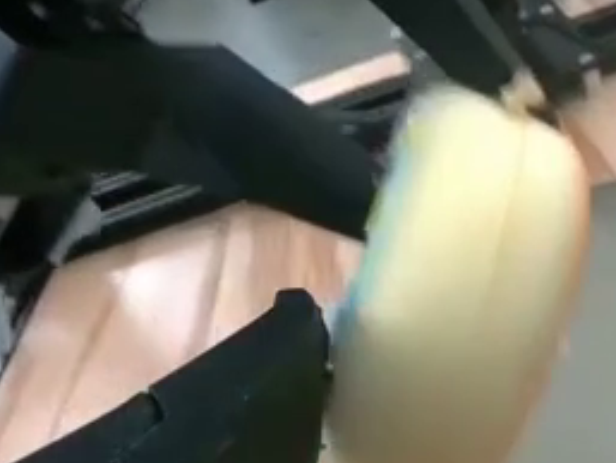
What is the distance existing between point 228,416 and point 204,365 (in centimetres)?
1.2

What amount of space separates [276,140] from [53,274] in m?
0.498

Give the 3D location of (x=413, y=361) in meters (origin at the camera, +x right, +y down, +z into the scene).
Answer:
(0.013, 0.016, 0.097)

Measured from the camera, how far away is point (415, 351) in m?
0.097

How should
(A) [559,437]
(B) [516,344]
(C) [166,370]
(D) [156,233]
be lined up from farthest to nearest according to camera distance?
(D) [156,233] → (C) [166,370] → (A) [559,437] → (B) [516,344]

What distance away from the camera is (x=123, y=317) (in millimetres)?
513

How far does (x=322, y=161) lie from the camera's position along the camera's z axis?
13.5 centimetres

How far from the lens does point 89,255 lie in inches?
23.70

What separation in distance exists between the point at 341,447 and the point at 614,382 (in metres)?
0.238

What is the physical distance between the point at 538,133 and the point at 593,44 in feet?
1.497

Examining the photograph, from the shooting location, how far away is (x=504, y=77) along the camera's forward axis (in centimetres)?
11.5

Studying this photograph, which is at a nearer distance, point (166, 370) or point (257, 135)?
point (257, 135)

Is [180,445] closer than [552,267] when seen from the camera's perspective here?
Yes

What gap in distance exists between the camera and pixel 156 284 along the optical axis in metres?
0.532

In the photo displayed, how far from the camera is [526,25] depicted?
0.534 meters

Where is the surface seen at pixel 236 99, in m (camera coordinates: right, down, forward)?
(-0.012, -0.024, 0.142)

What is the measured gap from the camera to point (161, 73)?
138mm

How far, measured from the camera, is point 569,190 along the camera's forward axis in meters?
0.103

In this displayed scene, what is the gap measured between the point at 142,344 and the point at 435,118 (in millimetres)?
397

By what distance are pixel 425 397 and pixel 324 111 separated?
0.512 metres

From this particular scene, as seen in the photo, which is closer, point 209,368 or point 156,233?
point 209,368

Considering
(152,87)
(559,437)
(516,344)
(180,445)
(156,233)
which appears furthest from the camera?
(156,233)

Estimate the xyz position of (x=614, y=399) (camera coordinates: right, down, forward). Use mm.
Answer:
(123, 68, 300)
